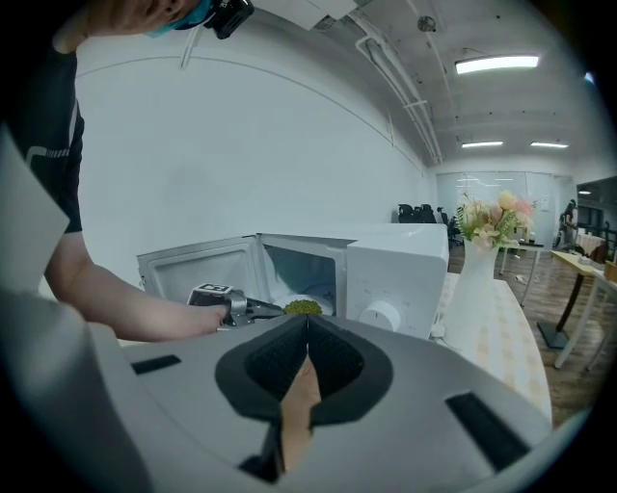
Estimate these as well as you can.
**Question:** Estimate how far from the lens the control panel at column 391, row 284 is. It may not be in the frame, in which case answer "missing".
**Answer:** 4.7 in

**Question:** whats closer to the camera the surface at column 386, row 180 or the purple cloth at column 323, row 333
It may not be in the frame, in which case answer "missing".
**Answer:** missing

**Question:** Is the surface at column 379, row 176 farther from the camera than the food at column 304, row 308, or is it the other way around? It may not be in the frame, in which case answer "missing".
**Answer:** The surface at column 379, row 176

